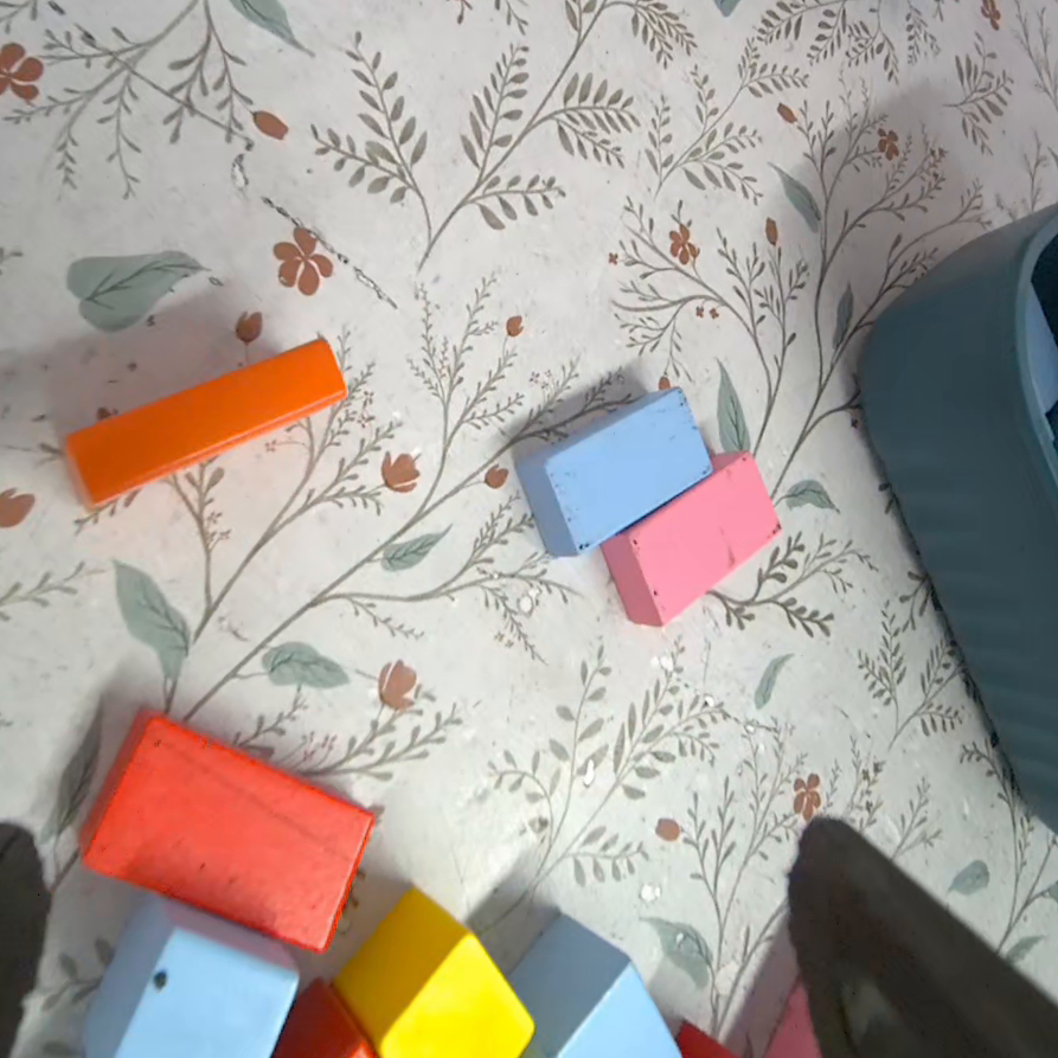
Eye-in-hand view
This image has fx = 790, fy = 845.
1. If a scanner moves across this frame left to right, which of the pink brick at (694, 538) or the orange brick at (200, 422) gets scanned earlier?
The orange brick
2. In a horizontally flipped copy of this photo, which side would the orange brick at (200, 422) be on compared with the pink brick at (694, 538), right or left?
Right
